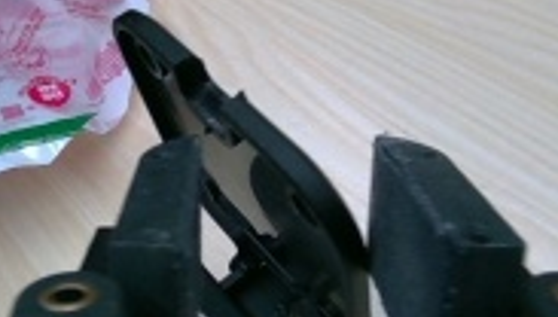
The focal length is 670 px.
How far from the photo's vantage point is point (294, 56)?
1.131 feet

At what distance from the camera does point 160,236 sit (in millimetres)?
74

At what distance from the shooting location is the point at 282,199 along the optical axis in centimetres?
11.1

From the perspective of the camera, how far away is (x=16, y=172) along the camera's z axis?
0.317 meters

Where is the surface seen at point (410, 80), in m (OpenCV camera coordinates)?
(0.063, -0.038, 0.328)

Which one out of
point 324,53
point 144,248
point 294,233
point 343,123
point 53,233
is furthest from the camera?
point 324,53

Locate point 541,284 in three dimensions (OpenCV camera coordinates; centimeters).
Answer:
(2.8, 1.4, 7.4)

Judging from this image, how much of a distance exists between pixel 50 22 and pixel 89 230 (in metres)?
0.119

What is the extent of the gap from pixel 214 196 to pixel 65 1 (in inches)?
9.06

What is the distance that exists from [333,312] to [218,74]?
0.216m

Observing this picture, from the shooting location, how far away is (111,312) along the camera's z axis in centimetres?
6.6

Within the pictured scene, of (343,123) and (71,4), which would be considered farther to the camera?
(71,4)

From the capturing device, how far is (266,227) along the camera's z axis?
0.145 meters

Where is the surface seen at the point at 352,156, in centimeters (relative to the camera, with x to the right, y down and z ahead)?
(3.2, -0.1, 30.3)

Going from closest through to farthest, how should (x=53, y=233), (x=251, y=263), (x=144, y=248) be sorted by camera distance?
(x=144, y=248), (x=251, y=263), (x=53, y=233)

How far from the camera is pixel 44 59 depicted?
318 millimetres

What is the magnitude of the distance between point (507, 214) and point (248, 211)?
16.3 cm

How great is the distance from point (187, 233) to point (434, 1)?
1.023 feet

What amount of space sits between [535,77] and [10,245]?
256 mm

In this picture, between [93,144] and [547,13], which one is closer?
[93,144]

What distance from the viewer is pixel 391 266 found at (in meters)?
0.094

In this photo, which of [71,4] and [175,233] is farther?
[71,4]

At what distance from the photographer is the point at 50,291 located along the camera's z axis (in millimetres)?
69
